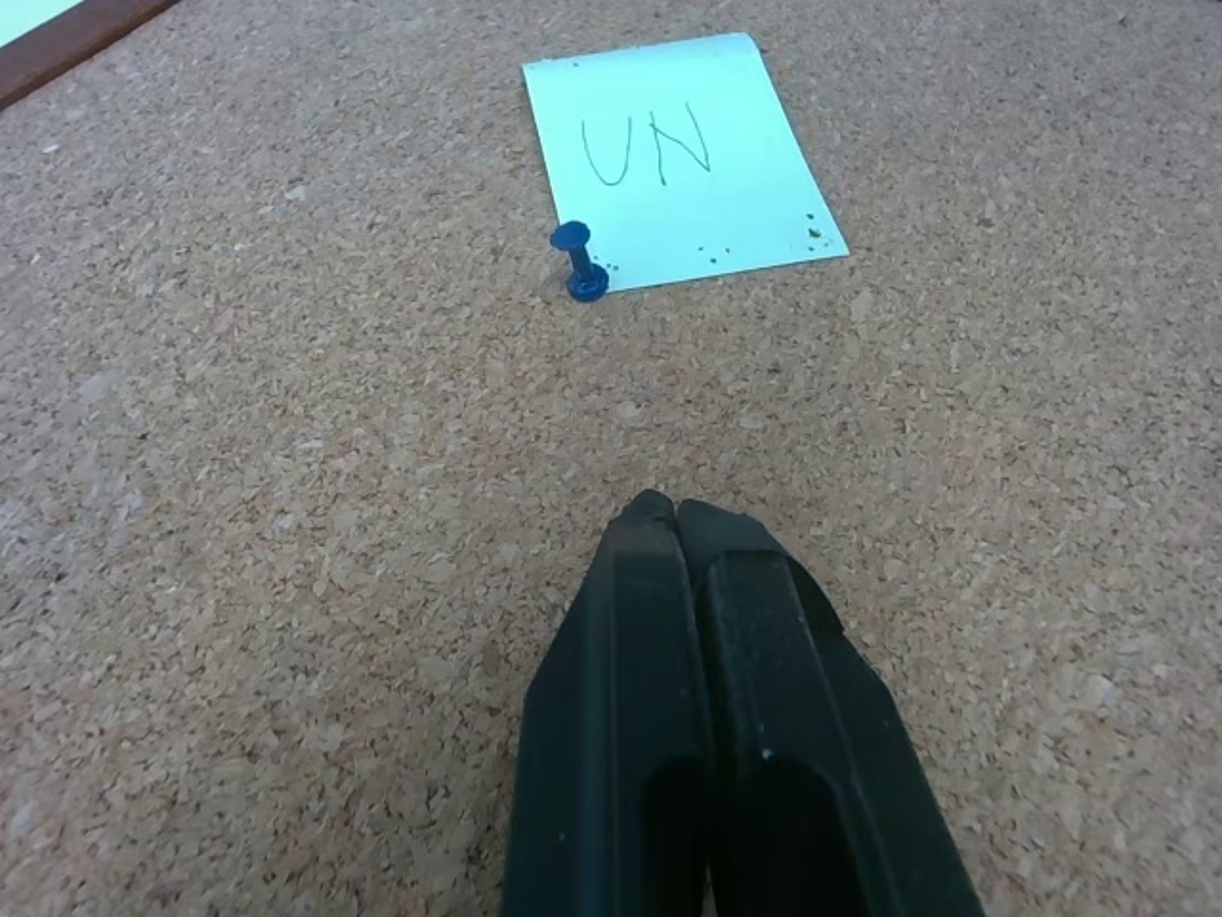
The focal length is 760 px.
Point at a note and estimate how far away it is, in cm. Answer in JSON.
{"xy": [673, 153], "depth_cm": 15.4}
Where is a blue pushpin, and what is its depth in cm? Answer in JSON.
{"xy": [587, 281], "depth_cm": 13.1}
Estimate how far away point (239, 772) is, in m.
0.091
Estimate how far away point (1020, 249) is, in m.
0.139
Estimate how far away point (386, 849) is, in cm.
8.6
